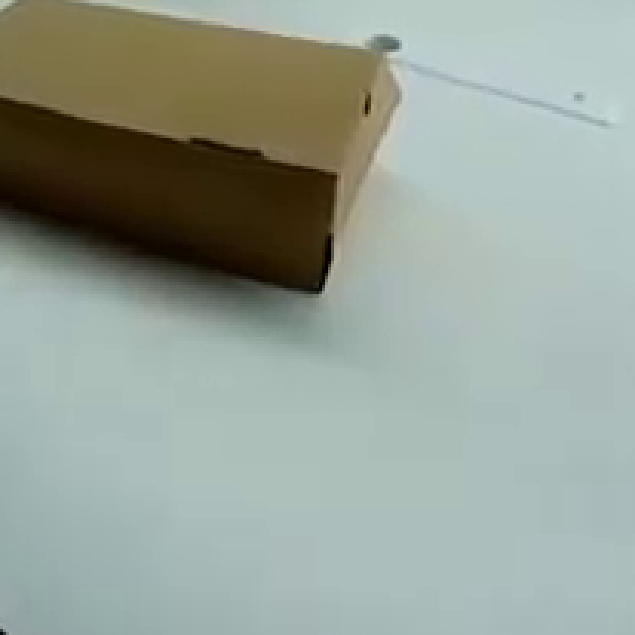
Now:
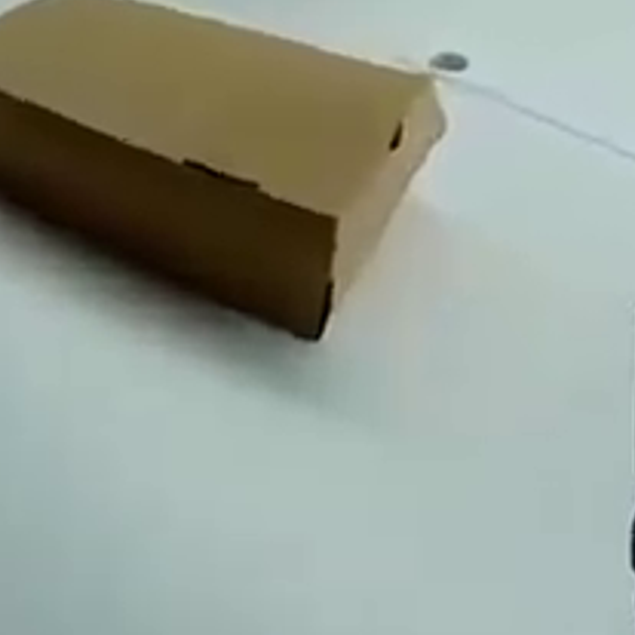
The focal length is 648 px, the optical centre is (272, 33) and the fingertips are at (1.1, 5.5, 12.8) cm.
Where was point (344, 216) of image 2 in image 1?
[341, 173]
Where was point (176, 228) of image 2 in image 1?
[168, 205]
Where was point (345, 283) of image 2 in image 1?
[339, 239]
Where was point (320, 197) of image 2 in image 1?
[319, 159]
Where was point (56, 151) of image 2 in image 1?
[42, 148]
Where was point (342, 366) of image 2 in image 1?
[341, 315]
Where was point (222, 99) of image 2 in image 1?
[204, 84]
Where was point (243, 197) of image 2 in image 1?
[243, 167]
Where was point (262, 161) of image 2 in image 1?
[255, 133]
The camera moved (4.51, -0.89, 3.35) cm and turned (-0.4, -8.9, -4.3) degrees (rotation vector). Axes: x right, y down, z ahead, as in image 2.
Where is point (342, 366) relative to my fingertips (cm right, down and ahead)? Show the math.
In image 1: (341, 315)
Lens distortion: large, but it has little effect on this depth
With the camera's turn undone = (341, 315) rotated by (0.4, 8.9, 4.3) degrees = (423, 325)
Parallax in x = 423 - 342 = 81 px
Pixels from centre = 423 - 272 = 151 px
Depth = (focal length * move right - pixels from centre * move ahead) / parallax = (648 * 4.51 - 151 * 3.35) / 81 = (2922.48 - 505.85) / 81 = 2416.63 / 81 = 29.8 cm
Right of the camera: about 3.5 cm
Down from the camera: about 17.0 cm
Offset = (right, down, depth) - fingertips = (3.5, 17.0, 29.8) - (1.1, 5.5, 12.8) = (2.4, 11.5, 17.0) cm
If I closed now, would that point be between the fingertips? no
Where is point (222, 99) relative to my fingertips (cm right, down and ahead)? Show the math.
In image 1: (204, 84)
Lens distortion: small
With the camera's turn undone = (204, 84) rotated by (0.4, 8.9, 4.3) degrees = (301, 78)
Parallax in x = 301 - 222 = 79 px
Pixels from centre = 301 - 272 = 29 px
Depth = (focal length * move right - pixels from centre * move ahead) / parallax = (648 * 4.51 - 29 * 3.35) / 79 = (2922.48 - 97.15) / 79 = 2825.33 / 79 = 35.8 cm
Right of the camera = (x - centre x) * depth / focal length = (222 - 272) * 35.8 / 648 = -2.8 cm
Down from the camera = (y - centre y) * depth / focal length = (99 - 33) * 35.8 / 648 = 3.6 cm
Offset = (right, down, depth) - fingertips = (-2.8, 3.6, 35.8) - (1.1, 5.5, 12.8) = (-3.9, -1.9, 23.0) cm
If I closed now, would that point be between the fingertips? no
